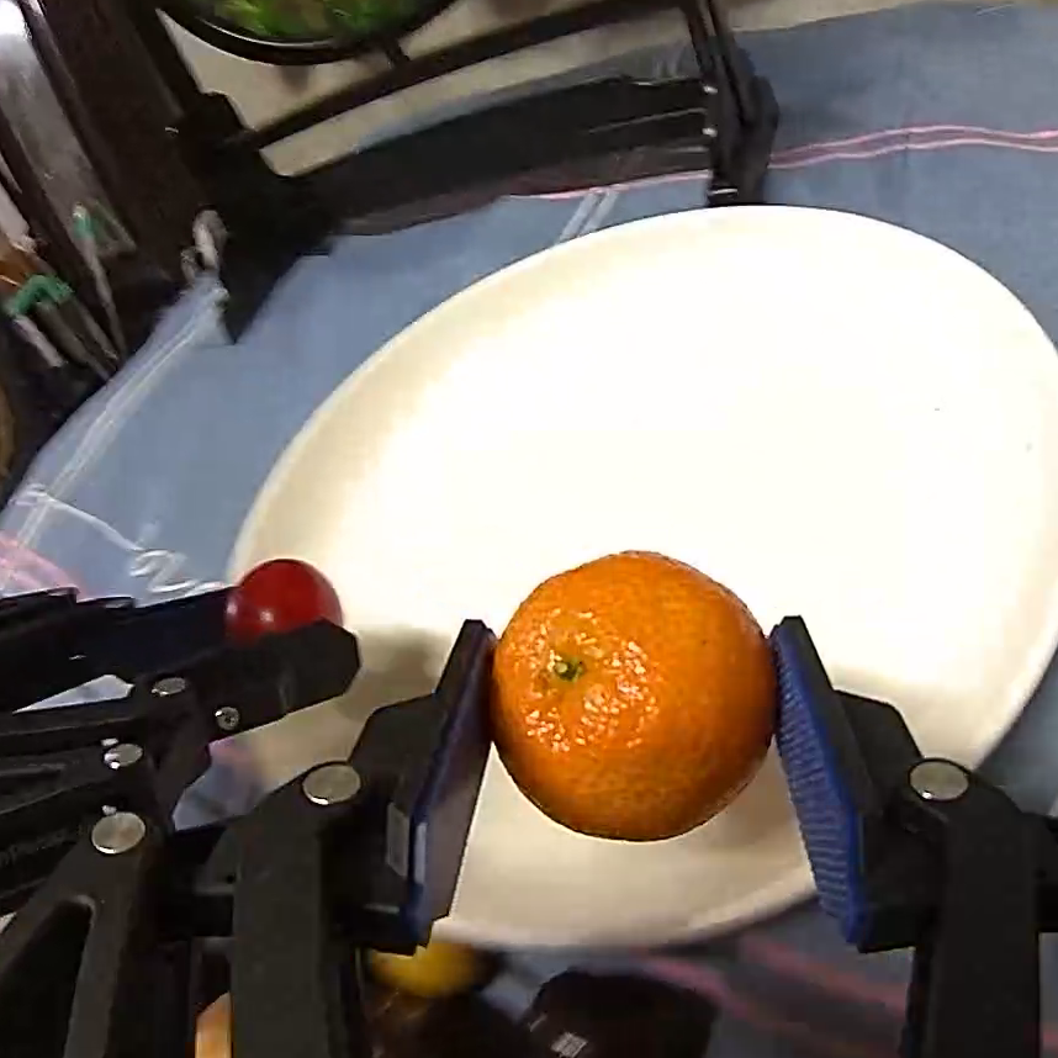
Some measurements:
The orange at column 631, row 673 and the white oval plate differ in depth, and the closer of them is the orange.
In the real scene, the white oval plate at column 809, row 406 and the orange at column 631, row 673 are separated by six inches, point to point.
